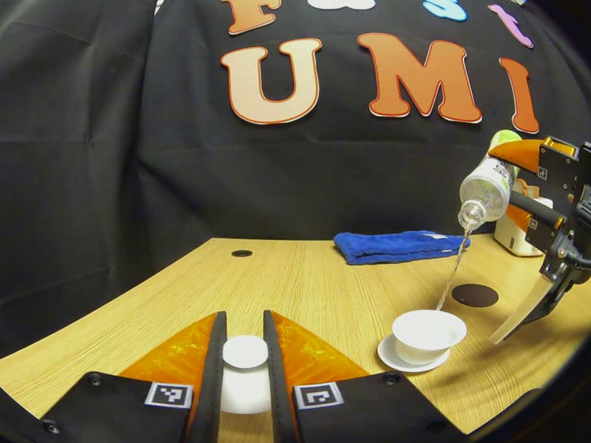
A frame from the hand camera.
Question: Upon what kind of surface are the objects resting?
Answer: A light wooden table.

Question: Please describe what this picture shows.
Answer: A robotic gripper pours clear liquid from a bottle into a white cup, while another gripper in the foreground holds a white object.

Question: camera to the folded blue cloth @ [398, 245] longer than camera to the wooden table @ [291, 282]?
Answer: yes

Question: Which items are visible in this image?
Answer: A bottle, a white cup on a saucer, a blue cloth, two grippers, a white object, a wooden table and letters on a black curtain are visible.

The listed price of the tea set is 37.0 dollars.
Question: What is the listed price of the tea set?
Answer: 37.0 dollars.

